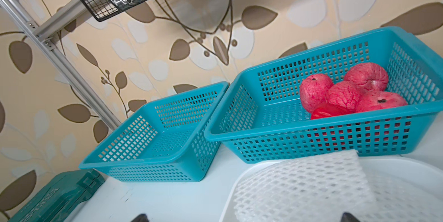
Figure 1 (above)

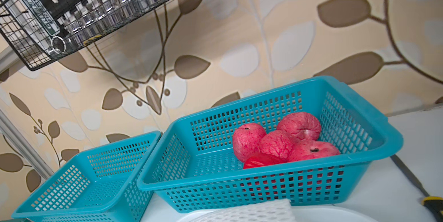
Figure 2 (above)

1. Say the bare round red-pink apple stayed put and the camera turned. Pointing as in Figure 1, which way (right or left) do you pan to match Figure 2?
Right.
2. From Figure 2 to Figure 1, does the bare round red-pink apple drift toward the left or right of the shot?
Right.
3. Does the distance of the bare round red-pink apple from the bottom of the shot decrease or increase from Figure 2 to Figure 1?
Increase.
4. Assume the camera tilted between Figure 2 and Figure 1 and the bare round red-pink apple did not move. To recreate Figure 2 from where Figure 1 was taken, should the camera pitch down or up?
Up.
